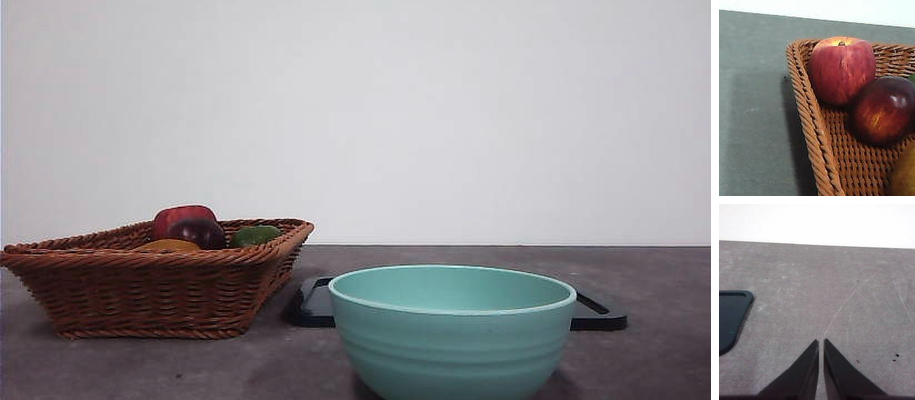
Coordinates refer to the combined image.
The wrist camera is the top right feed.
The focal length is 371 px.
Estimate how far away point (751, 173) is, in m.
0.318
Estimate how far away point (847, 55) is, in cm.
36.6
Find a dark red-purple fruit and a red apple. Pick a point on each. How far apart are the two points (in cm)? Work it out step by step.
Dark red-purple fruit: at (885, 109), depth ≈ 32.4 cm
Red apple: at (842, 69), depth ≈ 36.5 cm
Difference in the image plane ≈ 5.0 cm
Depth difference = 36.5 − 32.4 = 4.1 cm
Total distance = √(difference in the image plane² + depth difference²) = √(5.0² + 4.1²) = 6.5 cm
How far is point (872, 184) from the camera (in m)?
0.307
